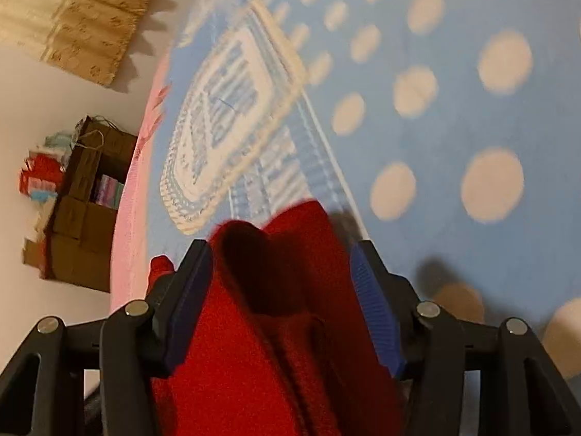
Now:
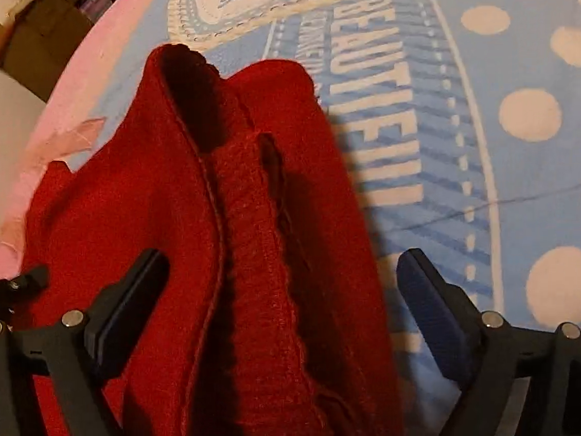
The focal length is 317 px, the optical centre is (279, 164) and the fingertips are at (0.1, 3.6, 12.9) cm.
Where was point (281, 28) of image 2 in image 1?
[235, 193]
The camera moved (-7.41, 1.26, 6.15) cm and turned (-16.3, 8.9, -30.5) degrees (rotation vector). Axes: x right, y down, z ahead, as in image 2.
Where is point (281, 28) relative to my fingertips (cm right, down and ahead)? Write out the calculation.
Match in image 1: (235, 193)
Lens distortion: small
With the camera's turn undone = (235, 193) rotated by (16.3, -8.9, 30.5) degrees = (199, 64)
Shift in x = 199 - 281 = -82 px
Pixels from centre = 199 - 279 = -80 px
Depth = (focal length * move right - pixels from centre * move ahead) / shift = (317 * (-7.41) - (-80) * 6.15) / (-82) = (-2348.97 - (-492)) / (-82) = -1856.97 / (-82) = 22.6 cm
Right of the camera ~ 0.2 cm
Down from the camera ~ -10.5 cm
Offset = (right, down, depth) - fingertips = (0.2, -10.5, 22.6) - (0.1, 3.6, 12.9) = (0.1, -14.1, 9.7) cm
Would the fingertips close on that exact spot? no
